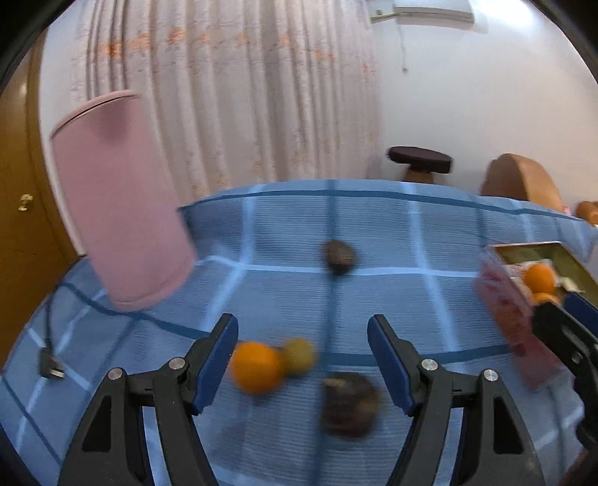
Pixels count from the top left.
> From where this photo was taken, how far away is the point at (465,220)?
A. 4 inches
B. 9 inches
C. 2 inches
D. 20 inches
B
> Need the closer of the point at (162,150) and the point at (185,182) to the camera.
A. the point at (185,182)
B. the point at (162,150)
B
> Estimate the distance that separates the point at (162,150) and the point at (465,220).
A. 72 inches
B. 142 inches
C. 18 inches
D. 36 inches
D
> What is the distance between the camera and the point at (296,452)?
A. 8 inches
B. 4 inches
B
